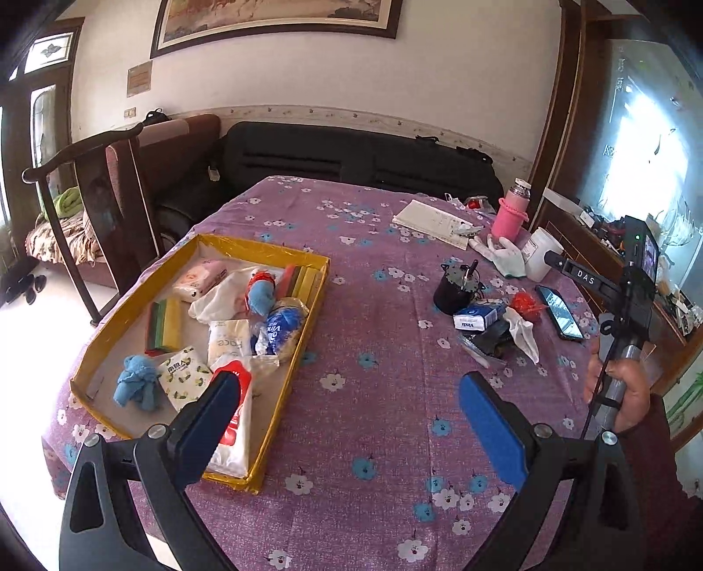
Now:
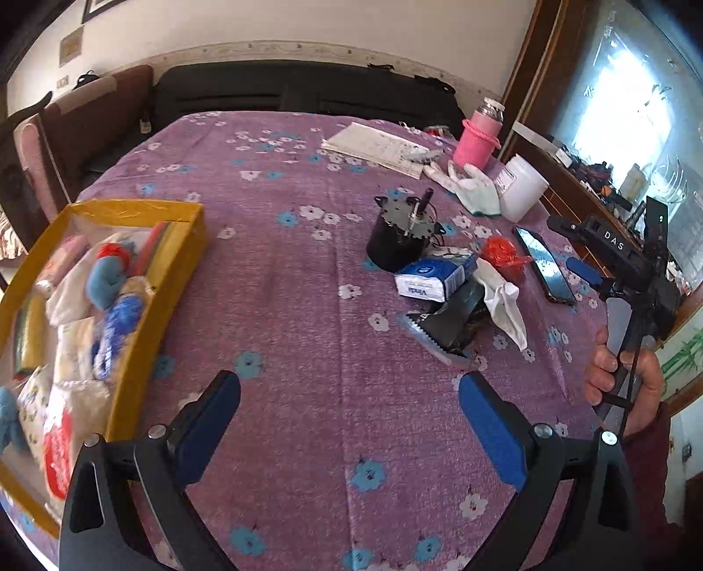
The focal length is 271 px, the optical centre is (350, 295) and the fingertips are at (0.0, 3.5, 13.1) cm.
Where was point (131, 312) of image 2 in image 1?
[294, 317]
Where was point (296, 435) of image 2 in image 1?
[398, 401]
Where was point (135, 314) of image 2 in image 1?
[297, 319]
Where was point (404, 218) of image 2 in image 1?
[459, 278]
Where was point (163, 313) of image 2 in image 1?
[311, 324]
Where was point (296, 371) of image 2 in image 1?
[397, 366]
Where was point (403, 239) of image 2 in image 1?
[460, 291]
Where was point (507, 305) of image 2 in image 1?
[524, 334]
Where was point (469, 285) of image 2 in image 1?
[499, 322]
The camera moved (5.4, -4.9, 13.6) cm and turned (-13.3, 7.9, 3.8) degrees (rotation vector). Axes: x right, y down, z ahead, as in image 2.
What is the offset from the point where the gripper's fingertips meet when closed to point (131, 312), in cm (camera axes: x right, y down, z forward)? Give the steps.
In image 1: (294, 317)
Lens distortion: too large to triangulate
Estimated depth: about 14.7 cm
Right of the camera: about -15.7 cm
Down from the camera: about 1.2 cm
Offset = (right, down, depth) - fingertips = (-15.7, 1.2, 14.7) - (0.0, 3.5, 13.1) = (-15.7, -2.3, 1.6) cm
Would closing now pinch that exact spot? no
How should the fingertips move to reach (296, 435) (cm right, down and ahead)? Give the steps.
In image 1: (398, 401)
Lens distortion: large, but it mostly cancels out here
Corrected for the turn = (398, 401) rotated by (13.3, -7.9, -3.8) degrees = (363, 330)
Parallax in y = 330 - 435 = -105 px
Pixels from centre = 330 - 295 = 35 px
Depth = (focal length * move down - pixels from centre * move ahead) / parallax = (271 * (-4.9) - 35 * 13.6) / (-105) = (-1327.9 - 476) / (-105) = -1803.9 / (-105) = 17.2 cm
Right of the camera: about -3.8 cm
Down from the camera: about 10.0 cm
Offset = (right, down, depth) - fingertips = (-3.8, 10.0, 17.2) - (0.0, 3.5, 13.1) = (-3.8, 6.5, 4.1) cm
Would closing now pinch that exact spot? no
